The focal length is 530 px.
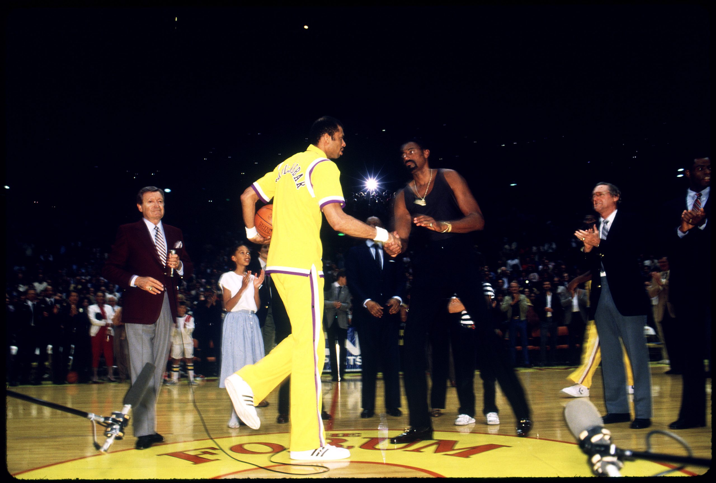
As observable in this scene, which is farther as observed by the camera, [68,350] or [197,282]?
[197,282]

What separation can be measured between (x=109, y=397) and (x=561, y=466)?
5.80 meters

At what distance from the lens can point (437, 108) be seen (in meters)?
13.2

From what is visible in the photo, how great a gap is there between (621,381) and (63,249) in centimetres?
1800

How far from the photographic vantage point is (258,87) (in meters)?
11.8

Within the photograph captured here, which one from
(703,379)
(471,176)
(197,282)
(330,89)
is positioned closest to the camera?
(703,379)

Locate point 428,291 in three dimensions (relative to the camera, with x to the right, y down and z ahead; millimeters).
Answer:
(459, 329, 3439)

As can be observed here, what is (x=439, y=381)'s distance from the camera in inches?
187

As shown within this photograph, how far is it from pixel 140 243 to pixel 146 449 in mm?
1323

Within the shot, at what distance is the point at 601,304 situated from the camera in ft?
12.8

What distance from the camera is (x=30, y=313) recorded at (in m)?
8.89

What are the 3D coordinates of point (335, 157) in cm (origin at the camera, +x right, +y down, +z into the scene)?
(-14, -53, 335)

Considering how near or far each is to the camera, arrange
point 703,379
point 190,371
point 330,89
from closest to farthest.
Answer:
point 703,379, point 190,371, point 330,89

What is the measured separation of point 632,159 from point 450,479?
1538 cm

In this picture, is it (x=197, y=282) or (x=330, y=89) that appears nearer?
(x=330, y=89)

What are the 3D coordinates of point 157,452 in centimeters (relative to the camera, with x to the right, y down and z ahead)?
(-121, 126, 316)

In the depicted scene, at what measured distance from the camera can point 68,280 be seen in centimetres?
1329

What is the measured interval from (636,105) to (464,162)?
6327 mm

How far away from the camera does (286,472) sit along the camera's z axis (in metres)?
2.55

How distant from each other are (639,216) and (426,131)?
37.4 ft

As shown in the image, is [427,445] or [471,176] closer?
[427,445]

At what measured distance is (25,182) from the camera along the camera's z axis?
1530cm

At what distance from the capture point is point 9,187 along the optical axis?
15.1 meters
